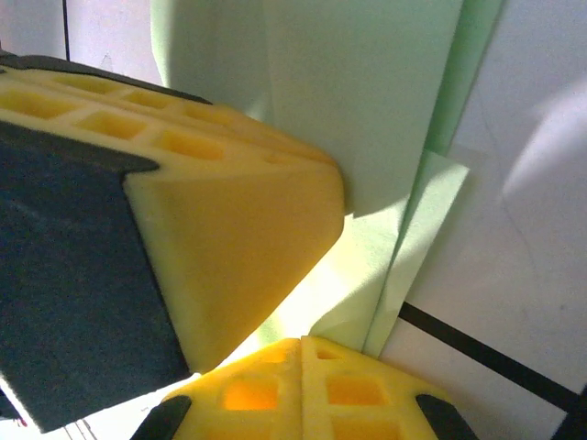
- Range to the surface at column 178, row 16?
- 4.0 inches
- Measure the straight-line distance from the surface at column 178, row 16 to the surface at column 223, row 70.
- 1.0 inches
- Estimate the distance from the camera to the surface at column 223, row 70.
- 3.7 inches
